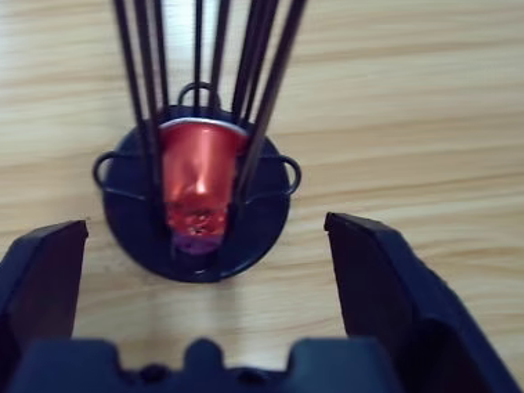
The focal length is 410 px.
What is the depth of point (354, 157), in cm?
26.3
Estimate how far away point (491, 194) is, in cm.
26.0
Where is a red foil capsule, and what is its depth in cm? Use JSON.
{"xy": [201, 147], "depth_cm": 14.3}
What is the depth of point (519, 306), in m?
0.24
